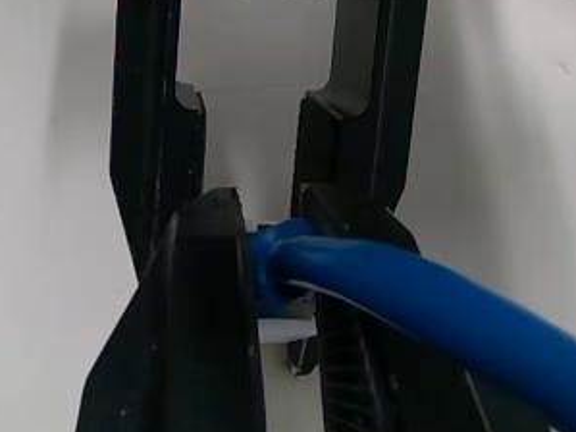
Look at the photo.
The 3D distance between the spot at pixel (x=230, y=390) and the spot at pixel (x=482, y=421) comes to 2.0 centimetres.
The spot at pixel (x=130, y=147) appears at a camera distance of 11.7 centimetres.
Of the spot at pixel (x=476, y=238) and the spot at pixel (x=203, y=205), nearest the camera position is the spot at pixel (x=203, y=205).
Checking the spot at pixel (x=2, y=199) against the spot at pixel (x=230, y=390), the one with less depth is the spot at pixel (x=230, y=390).
